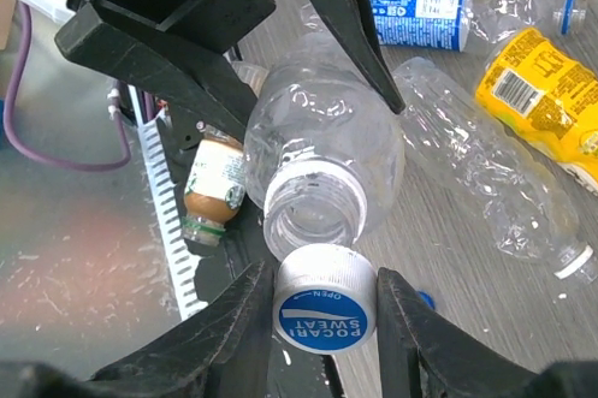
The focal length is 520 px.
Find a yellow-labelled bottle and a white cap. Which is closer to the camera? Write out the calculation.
Yellow-labelled bottle: pixel (543, 94), depth ≈ 35.0 cm
White cap: pixel (323, 312), depth ≈ 13.9 cm
Comparison: 13.9 < 35.0
Answer: white cap
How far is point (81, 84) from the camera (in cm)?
61.3
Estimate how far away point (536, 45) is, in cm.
35.8
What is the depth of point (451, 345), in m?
0.087
